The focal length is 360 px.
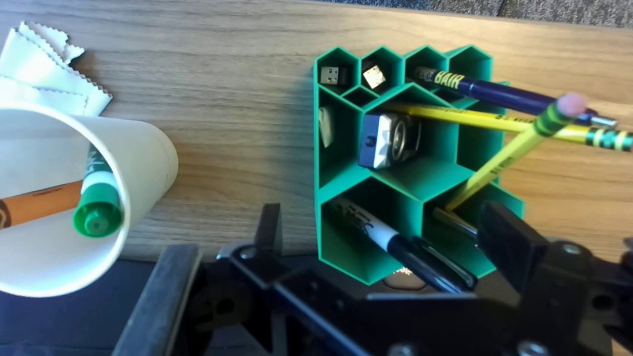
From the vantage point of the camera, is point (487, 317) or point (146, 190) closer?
point (487, 317)

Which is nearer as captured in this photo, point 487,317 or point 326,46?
point 487,317

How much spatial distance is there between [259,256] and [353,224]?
11.5 centimetres

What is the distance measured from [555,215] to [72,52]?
0.369 metres

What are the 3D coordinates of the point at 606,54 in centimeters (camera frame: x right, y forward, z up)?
(20.4, 25.5, 8.7)

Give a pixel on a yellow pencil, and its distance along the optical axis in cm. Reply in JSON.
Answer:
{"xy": [504, 158], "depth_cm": 14.1}

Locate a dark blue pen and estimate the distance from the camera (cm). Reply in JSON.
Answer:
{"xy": [514, 97], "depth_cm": 16.9}

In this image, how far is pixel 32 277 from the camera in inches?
6.70

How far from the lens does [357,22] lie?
0.249m

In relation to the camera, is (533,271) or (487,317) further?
(533,271)

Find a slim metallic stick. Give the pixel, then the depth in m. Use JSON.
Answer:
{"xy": [454, 221], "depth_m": 0.213}

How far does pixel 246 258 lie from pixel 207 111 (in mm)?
174

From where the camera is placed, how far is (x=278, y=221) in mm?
139

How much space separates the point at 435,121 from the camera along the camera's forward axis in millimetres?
219

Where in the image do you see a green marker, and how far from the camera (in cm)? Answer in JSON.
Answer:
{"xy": [101, 198], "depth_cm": 15.7}

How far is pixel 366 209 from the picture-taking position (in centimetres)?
23.2

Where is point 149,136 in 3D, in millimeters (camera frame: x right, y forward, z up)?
(-103, 225, 26)

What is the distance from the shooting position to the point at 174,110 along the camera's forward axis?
0.259m

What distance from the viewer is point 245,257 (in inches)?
4.39

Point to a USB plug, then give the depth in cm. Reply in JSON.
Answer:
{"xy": [329, 75], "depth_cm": 24.6}

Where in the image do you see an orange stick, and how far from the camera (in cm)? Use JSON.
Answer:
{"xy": [45, 202], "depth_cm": 18.7}

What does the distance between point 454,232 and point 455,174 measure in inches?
1.74

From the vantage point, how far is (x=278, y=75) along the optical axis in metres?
0.255
